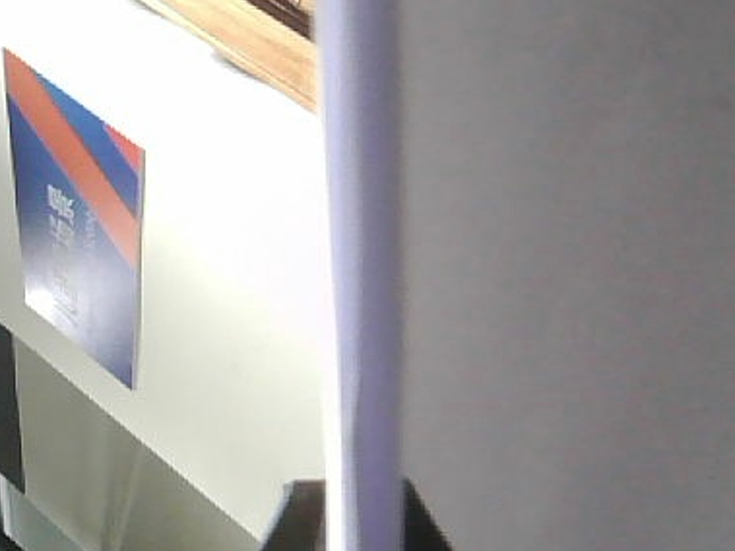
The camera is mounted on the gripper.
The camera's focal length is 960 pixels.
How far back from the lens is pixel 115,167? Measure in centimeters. 141 centimeters
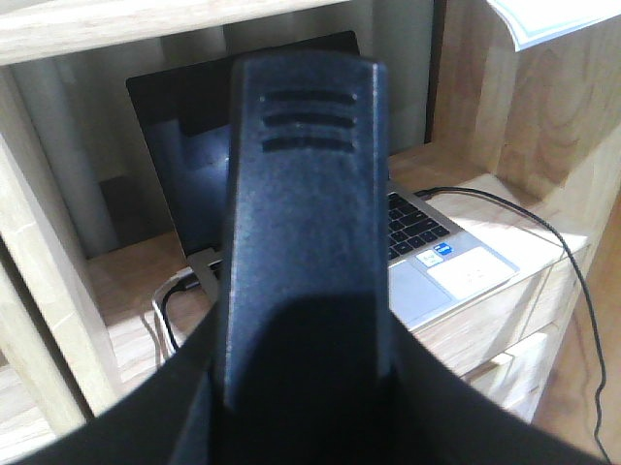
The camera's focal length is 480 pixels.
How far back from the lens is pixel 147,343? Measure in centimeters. 49 centimeters
